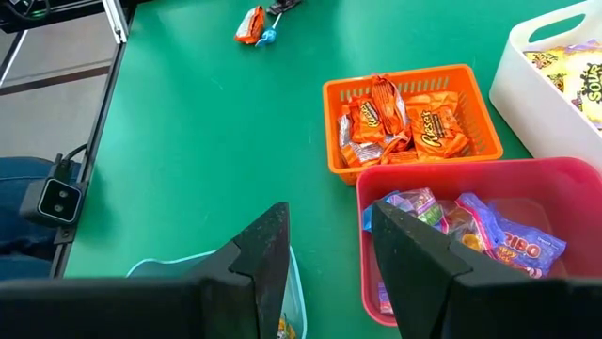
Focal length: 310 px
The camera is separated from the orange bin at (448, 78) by 0.321 metres.
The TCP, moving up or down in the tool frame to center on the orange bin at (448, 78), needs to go 0.032 metres up.
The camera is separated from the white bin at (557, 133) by 0.272 metres.
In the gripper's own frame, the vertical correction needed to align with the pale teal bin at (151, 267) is 0.125 metres down.
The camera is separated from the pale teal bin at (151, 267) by 0.276 metres.
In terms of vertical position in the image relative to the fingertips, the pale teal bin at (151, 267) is further down.
